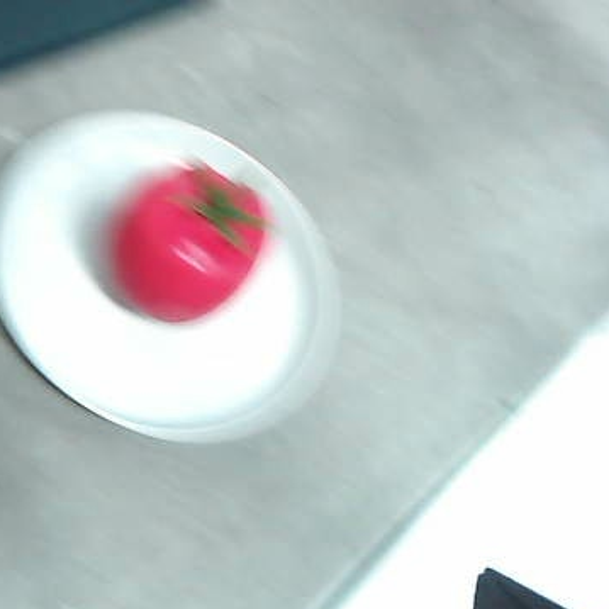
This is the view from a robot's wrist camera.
I'm wondering whether the tomato is less wide than 20 centimetres. -> yes
What distance is the tomato from the camera at in cm? -> 36.7
